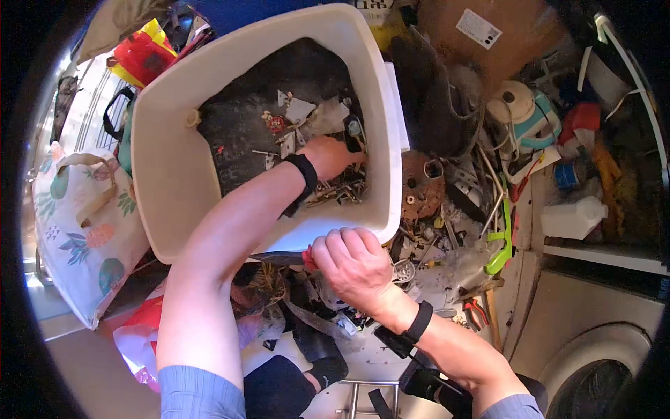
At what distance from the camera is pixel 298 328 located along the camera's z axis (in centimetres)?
55.6

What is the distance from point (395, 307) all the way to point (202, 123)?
72.2cm

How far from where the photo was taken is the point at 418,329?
0.874ft

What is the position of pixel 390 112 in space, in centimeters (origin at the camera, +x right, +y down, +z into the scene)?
(5.4, -13.6, 25.5)

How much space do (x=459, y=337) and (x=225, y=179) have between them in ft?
2.27

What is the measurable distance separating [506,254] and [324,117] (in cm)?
60.8

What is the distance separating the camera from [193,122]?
1.404 ft

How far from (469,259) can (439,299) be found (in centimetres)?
15.6

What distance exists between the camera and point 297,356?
54.4 centimetres

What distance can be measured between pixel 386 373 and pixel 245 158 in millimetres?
826

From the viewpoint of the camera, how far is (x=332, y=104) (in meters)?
0.47

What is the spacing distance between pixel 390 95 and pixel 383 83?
0.02 m

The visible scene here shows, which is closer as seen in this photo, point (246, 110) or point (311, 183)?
point (311, 183)

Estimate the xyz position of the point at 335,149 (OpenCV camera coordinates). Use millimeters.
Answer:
(-26, -125, 390)

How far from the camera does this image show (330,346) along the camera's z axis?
0.54m

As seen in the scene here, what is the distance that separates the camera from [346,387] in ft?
2.08

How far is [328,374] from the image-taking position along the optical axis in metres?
0.51

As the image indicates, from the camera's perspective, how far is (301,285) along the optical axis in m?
0.53

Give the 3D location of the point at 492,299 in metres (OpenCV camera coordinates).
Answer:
(0.473, 0.273, 0.551)
